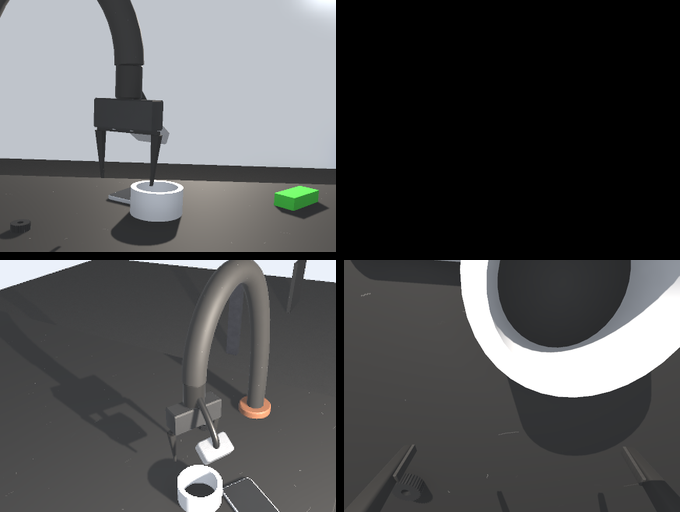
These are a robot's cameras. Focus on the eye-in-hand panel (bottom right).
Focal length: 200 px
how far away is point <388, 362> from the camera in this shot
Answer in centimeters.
Roughly 14.2 centimeters.

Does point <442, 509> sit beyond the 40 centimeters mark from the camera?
No.

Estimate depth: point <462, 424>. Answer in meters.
Roughly 0.168 meters.

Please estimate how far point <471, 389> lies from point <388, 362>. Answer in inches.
Roughly 2.4 inches.

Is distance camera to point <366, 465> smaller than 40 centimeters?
Yes.

